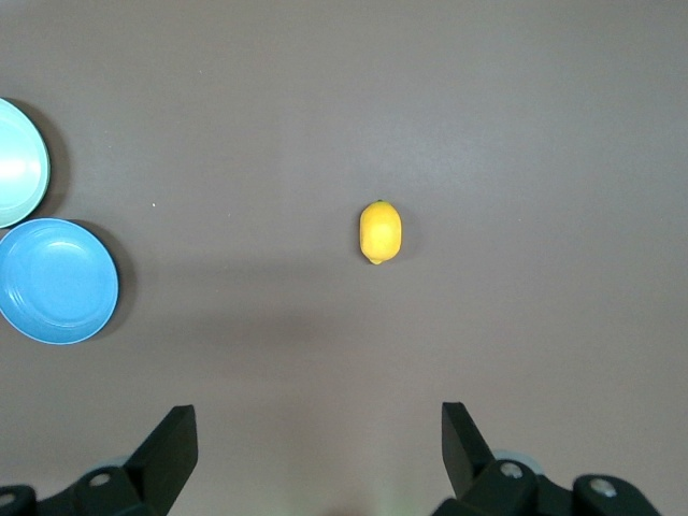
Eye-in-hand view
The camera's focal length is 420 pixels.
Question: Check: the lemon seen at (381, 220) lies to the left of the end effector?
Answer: No.

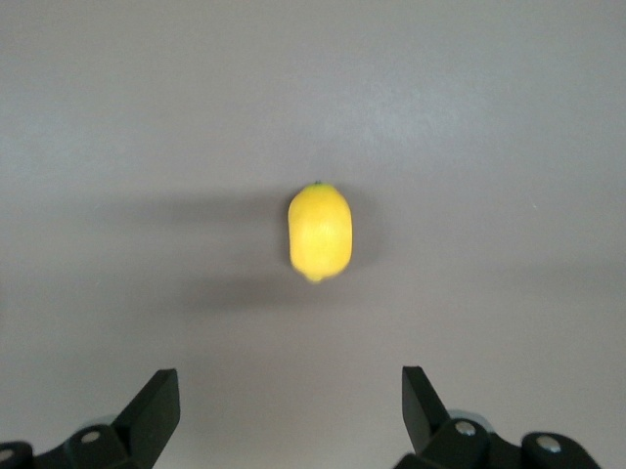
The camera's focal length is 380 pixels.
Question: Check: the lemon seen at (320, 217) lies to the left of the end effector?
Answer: No.

